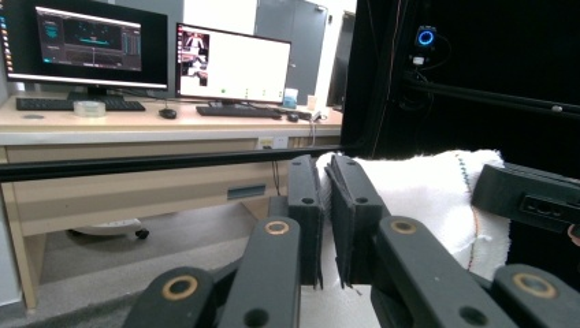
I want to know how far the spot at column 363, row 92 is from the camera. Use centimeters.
132 cm

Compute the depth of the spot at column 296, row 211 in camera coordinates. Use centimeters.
7 cm

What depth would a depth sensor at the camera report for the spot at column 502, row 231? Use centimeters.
16 cm

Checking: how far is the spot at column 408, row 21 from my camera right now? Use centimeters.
122 cm

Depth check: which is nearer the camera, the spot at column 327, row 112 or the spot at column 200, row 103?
the spot at column 200, row 103

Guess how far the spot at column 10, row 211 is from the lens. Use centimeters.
101 cm

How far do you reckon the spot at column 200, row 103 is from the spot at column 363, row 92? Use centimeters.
88 cm

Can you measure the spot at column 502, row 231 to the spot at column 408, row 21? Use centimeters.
128 cm

